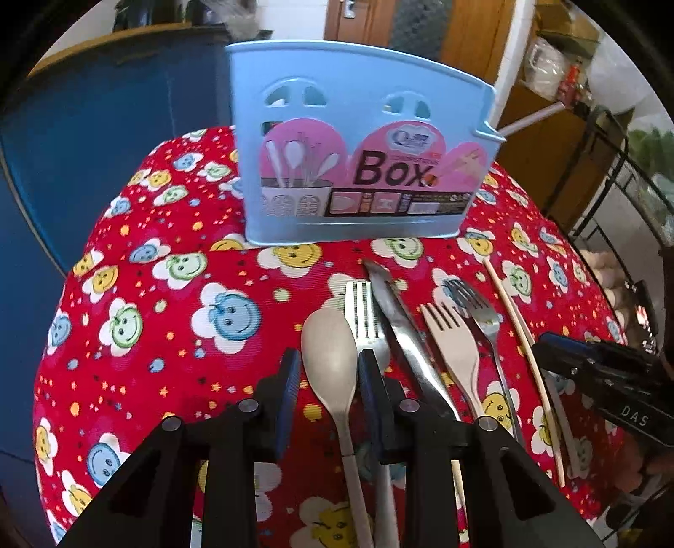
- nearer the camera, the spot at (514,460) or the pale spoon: spot at (514,460)
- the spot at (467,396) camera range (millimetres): 120
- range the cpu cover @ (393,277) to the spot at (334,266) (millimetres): no cpu cover in view
